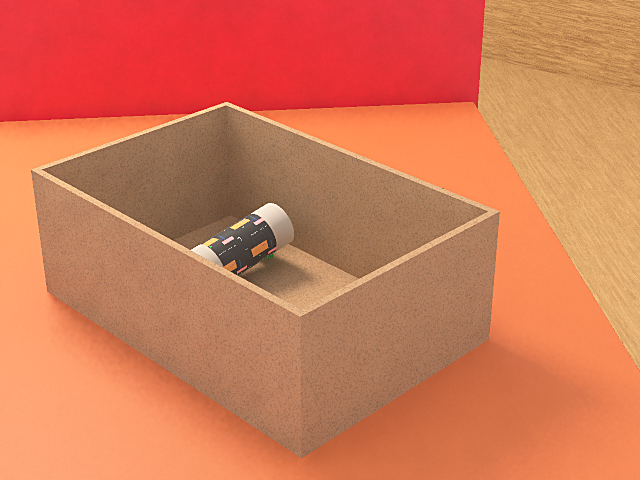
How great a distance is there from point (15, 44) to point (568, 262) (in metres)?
1.26

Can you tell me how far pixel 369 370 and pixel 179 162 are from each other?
2.005 feet

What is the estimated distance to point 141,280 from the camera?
5.406ft

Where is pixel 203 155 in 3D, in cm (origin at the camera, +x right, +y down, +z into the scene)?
(-20.4, -14.8, 201.1)

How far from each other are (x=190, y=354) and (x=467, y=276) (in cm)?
41.1

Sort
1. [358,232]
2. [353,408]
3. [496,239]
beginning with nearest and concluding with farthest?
[353,408]
[496,239]
[358,232]

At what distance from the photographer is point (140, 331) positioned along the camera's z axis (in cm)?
170.1

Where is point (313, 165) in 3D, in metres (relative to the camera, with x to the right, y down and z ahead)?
(-0.011, -0.123, 1.894)

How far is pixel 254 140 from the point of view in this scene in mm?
1985

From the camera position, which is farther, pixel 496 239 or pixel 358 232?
pixel 358 232

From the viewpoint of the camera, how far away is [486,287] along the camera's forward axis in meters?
1.70

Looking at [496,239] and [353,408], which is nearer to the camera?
[353,408]

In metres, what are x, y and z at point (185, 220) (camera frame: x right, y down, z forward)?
(-0.239, -0.035, 2.034)

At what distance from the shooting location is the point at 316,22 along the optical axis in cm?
248.5

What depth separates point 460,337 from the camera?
66.61 inches

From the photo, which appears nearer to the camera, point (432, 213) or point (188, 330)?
point (188, 330)

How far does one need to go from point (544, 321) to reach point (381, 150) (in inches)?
27.33

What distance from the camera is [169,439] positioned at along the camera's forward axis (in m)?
1.54

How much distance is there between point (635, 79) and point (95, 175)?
12.750ft

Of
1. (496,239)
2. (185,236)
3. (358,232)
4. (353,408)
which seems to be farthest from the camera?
(185,236)

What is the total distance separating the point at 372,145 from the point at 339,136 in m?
0.08

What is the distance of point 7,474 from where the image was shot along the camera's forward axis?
147.9 centimetres

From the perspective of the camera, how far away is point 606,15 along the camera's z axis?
520.3 centimetres
